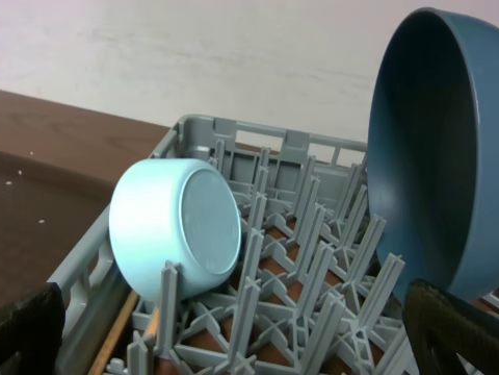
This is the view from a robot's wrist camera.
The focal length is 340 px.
To get the tool pointing straight at the pale blue-grey dish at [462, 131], which way do I go and by how much in centimetres?
17.2 cm right and 0.3 cm up to line up with the pale blue-grey dish.
Looking down the gripper's axis, how far ahead of the tips is the pale blue-grey dish in centimetres?
That'd be 17.6 cm.
